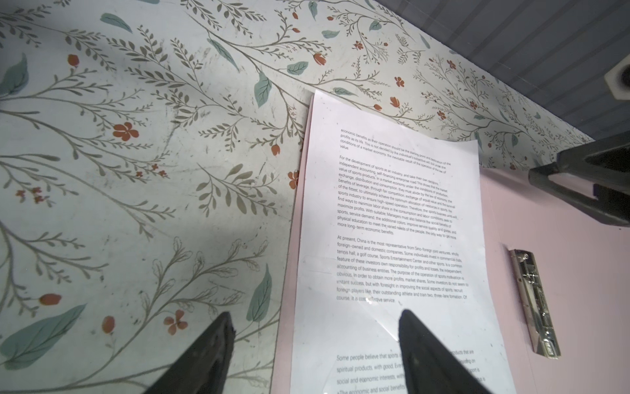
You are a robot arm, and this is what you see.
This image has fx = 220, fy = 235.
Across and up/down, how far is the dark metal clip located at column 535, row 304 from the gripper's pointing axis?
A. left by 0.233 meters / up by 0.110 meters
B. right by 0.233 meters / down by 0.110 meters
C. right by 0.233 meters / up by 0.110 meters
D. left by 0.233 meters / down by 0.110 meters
B.
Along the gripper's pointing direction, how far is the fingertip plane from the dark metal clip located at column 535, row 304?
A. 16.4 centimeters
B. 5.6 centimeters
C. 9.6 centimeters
C.
